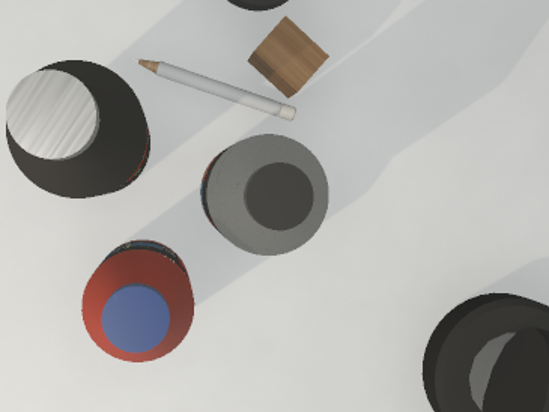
Query: How far does the bottle seen at (x=265, y=194) lie from the point of view of this shot in mm?
Result: The camera sees the bottle seen at (x=265, y=194) at a depth of 417 mm.
Query: So how far away from us is point (x=266, y=103) in this picture in mm?
Result: The depth at point (x=266, y=103) is 555 mm.
Query: Let me know the depth of point (x=137, y=287). [mm]
Result: Point (x=137, y=287) has a depth from the camera of 420 mm.
Query: Could you estimate how far point (x=334, y=193) is from the camera in mm?
Result: Point (x=334, y=193) lies at roughly 569 mm from the camera.
Query: What's the distance from my viewpoint to point (x=304, y=42) in mm?
Result: The distance from the camera to point (x=304, y=42) is 523 mm.
